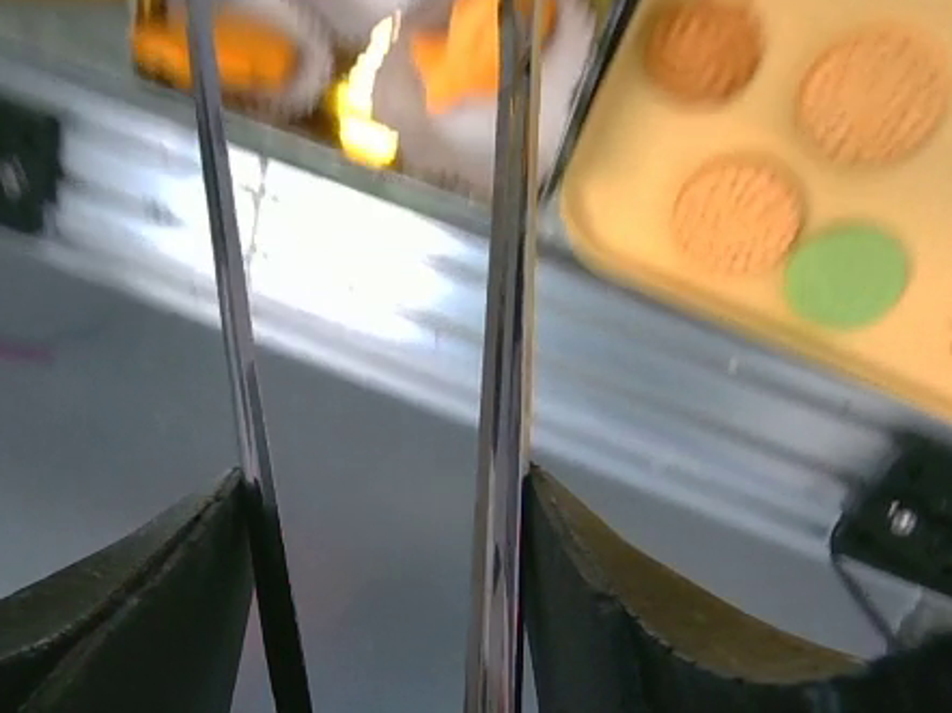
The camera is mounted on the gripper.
**Would the green cookie @ <843, 281> be in the half of this photo touching the neighbouring image if the neighbour went on the right?**
yes

**Rotating the image by a full turn, which half holds the green cookie @ <843, 281>, right or left?**
right

**Which of the golden-brown cookie @ <877, 93> or the green cookie @ <843, 281> survives longer if the picture is cropped downward from its top?**
the green cookie

